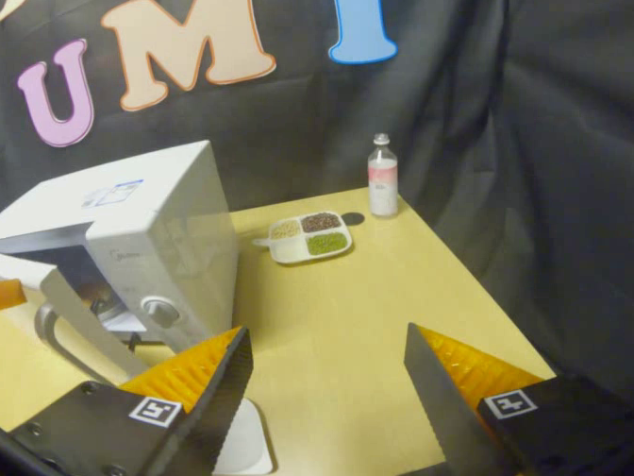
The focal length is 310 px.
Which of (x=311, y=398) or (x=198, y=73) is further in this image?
(x=198, y=73)

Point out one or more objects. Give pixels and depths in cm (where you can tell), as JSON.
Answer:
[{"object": "yellow wooden table", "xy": [360, 332], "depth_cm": 38.4}, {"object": "white divided tray", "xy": [310, 236], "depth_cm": 57.8}, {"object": "round knob", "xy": [159, 311], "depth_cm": 28.4}, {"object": "door", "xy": [82, 323]}, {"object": "small bottle", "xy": [383, 188], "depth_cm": 55.7}]

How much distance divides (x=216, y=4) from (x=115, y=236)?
0.573m

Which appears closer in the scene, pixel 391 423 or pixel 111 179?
pixel 391 423

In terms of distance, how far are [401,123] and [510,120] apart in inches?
12.10

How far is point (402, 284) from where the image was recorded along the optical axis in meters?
0.443

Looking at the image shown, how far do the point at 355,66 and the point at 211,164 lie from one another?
395mm

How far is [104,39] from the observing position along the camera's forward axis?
0.403 meters

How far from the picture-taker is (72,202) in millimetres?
302

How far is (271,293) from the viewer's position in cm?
47.9

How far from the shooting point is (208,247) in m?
0.391

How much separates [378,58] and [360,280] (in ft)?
1.744

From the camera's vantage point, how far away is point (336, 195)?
0.725m

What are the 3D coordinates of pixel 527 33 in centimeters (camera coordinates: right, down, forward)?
(51.6, -54.2, 42.4)

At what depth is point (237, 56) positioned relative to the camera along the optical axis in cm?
50.6

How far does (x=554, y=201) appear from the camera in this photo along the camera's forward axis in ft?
1.873

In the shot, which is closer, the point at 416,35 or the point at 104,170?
the point at 104,170

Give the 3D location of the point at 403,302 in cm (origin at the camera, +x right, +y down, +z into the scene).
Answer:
(12.3, 10.7, 41.3)
